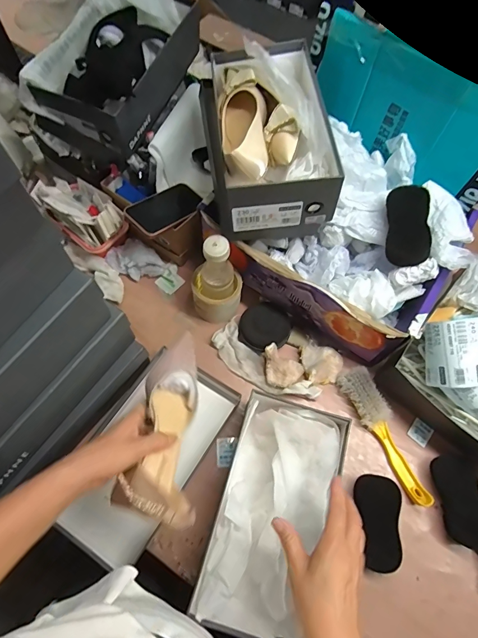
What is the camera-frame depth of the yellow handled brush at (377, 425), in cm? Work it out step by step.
Opposite edges: (347, 369), (428, 507)
True size across the view ≈ 26.6 cm
Size in pixels = √((428 − 347)² + (507 − 369)²) = 160 px
Focal length ≈ 370 px
Depth = focal length × true size / size in pixels = 370 × 26.6 / 160 = 61.5 cm
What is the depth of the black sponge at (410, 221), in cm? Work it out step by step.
Opposite edges: (407, 185), (407, 267)
True size across the view ≈ 12.5 cm
Size in pixels = 267 − 185 = 82 px
Depth = focal length × true size / size in pixels = 370 × 12.5 / 82 = 56.4 cm
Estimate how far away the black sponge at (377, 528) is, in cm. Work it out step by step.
Opposite edges: (378, 475), (379, 573)
True size across the view ≈ 15.0 cm
Size in pixels = √((379 − 378)² + (573 − 475)²) = 98 px
Depth = focal length × true size / size in pixels = 370 × 15.0 / 98 = 56.6 cm
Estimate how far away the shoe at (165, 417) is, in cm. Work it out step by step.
Opposite edges: (184, 334), (178, 529)
True size across the view ≈ 25.2 cm
Size in pixels = √((184 − 178)² + (529 − 334)²) = 195 px
Depth = focal length × true size / size in pixels = 370 × 25.2 / 195 = 47.8 cm
